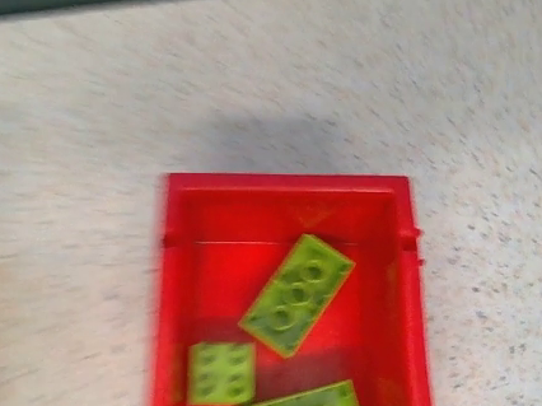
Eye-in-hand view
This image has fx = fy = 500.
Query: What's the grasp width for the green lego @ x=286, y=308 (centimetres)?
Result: Approx. 3.3 centimetres
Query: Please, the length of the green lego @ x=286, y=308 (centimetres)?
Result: Approx. 6.5 centimetres
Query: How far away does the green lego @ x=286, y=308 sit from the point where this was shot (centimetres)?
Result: Approx. 27.4 centimetres
